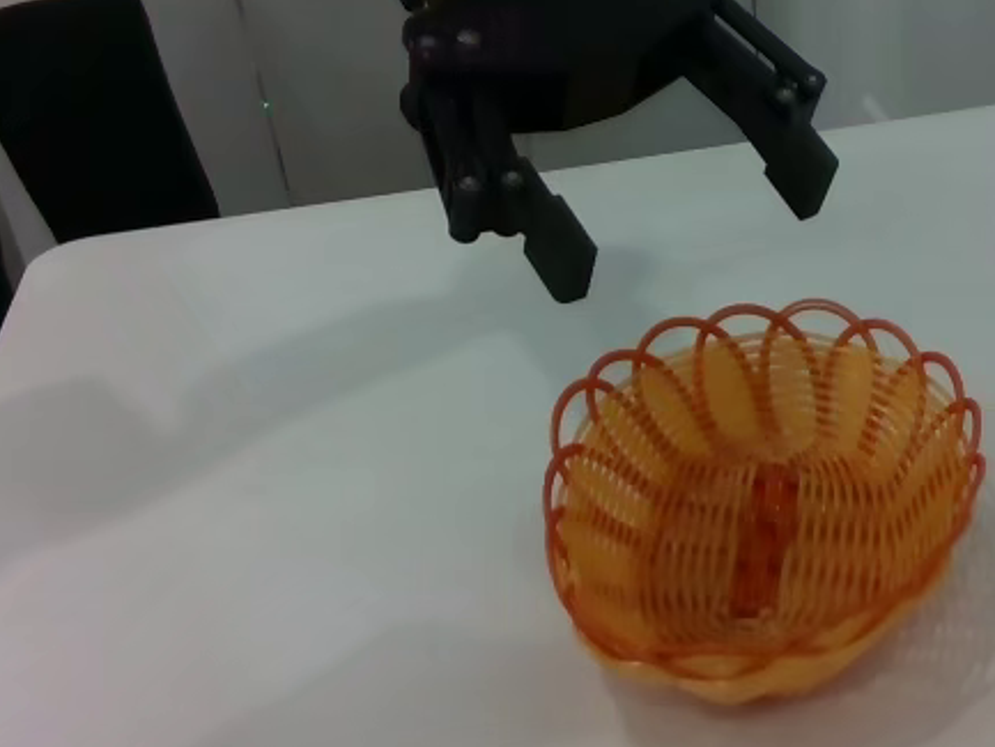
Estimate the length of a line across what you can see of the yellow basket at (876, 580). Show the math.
Physical size ≈ 13.7 cm
Edges: (545, 517), (976, 488)
Size in pixels = √((976 - 545)² + (517 - 488)²) = 432 px
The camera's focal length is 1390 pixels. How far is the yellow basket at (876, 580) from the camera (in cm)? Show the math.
Distance from the camera = focal length · physical size / size in pixels = 1390 · 13.7 / 432 = 44.1 cm
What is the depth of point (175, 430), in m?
0.569
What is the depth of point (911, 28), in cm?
122.8
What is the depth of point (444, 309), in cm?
65.0
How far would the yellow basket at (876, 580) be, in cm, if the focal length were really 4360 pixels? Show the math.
Distance from the camera = focal length · physical size / size in pixels = 4360 · 13.7 / 432 = 138.3 cm
